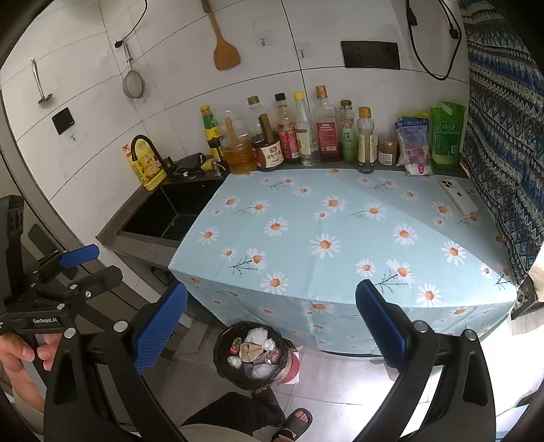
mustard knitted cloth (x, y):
not in the image
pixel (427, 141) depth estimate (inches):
18.3
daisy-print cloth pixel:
(340, 245)
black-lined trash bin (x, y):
(255, 356)
